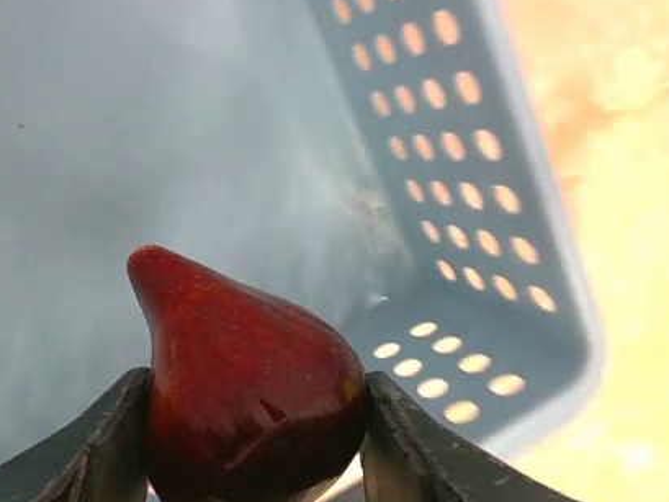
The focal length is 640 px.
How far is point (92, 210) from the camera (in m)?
0.204
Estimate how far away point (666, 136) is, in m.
0.245
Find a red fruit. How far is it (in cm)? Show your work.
Pixel: (259, 386)
Edges: (151, 395), (363, 375)
Apparent size = √((363 - 151)² + (395 - 375)²) = 213 px
Physical size ≈ 4.2 cm
Distance = focal length · physical size / apparent size = 640 · 4.2 / 213 = 12.6 cm
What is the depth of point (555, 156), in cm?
23.7
